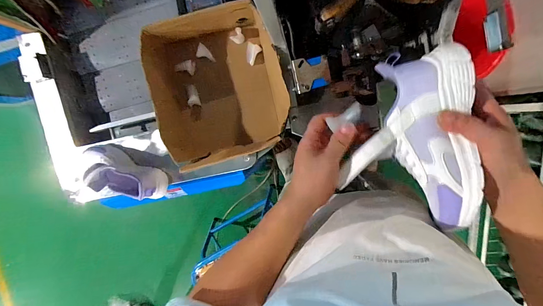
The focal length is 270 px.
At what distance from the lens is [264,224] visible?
390 mm

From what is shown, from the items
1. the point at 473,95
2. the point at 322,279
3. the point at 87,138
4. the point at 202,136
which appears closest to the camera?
the point at 322,279

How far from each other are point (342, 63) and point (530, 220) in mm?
468

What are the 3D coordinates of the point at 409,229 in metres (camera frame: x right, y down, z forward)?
(0.173, 0.096, 0.341)

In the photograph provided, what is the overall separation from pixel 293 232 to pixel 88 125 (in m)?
0.763

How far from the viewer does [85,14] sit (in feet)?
2.459

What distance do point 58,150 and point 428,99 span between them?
971 millimetres

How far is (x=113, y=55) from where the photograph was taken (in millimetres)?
794

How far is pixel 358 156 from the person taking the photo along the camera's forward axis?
1.259ft

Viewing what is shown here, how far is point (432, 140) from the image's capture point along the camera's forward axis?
0.356 m

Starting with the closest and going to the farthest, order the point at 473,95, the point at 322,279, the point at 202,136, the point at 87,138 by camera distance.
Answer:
the point at 322,279
the point at 473,95
the point at 202,136
the point at 87,138

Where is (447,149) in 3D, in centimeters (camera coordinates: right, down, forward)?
(22.7, -0.4, 35.3)

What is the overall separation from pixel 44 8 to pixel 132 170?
46.4 centimetres

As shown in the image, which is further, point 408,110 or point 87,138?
point 87,138

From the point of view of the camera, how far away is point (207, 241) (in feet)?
4.456

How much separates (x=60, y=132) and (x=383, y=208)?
89.0cm

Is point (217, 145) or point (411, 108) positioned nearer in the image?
point (411, 108)

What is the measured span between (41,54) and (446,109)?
0.955 m

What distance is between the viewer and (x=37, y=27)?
0.704 metres

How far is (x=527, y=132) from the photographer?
40.11 inches

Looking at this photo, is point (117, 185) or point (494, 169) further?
point (117, 185)

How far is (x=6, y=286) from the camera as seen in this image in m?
1.611

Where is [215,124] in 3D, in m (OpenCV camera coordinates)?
(-0.143, -0.072, 0.697)
